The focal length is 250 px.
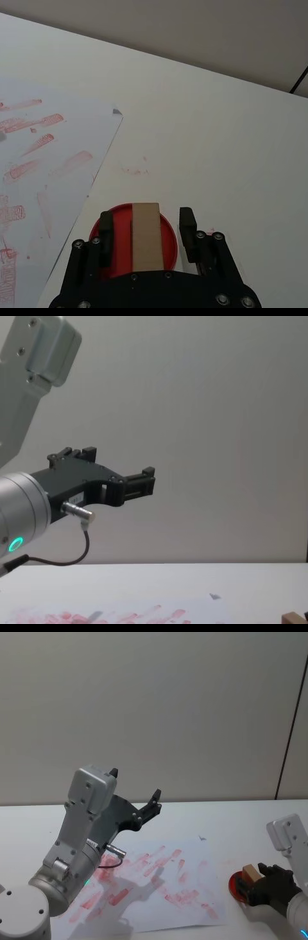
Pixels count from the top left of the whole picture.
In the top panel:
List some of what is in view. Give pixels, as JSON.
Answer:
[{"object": "stamp", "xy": [145, 234]}]

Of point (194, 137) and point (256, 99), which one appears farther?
point (256, 99)

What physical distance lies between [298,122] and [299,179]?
3.20 inches

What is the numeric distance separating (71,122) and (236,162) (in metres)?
0.180

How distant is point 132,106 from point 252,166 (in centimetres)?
14.8

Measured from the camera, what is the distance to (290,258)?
20.7 centimetres

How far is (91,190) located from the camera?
0.730ft

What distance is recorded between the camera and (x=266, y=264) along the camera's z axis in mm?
202

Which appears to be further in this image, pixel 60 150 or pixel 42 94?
pixel 42 94

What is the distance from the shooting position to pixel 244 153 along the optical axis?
272 mm

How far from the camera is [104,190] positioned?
8.83 inches

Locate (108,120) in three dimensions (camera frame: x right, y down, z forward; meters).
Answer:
(-0.050, -0.037, 0.278)

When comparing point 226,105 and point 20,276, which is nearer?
point 20,276

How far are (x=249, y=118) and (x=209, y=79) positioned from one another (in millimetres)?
77

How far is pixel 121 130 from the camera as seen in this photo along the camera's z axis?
273 millimetres

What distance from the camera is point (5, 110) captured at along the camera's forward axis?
0.267 m

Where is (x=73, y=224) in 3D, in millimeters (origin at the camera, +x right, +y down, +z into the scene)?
(-66, 57, 201)

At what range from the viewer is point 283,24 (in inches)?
11.48
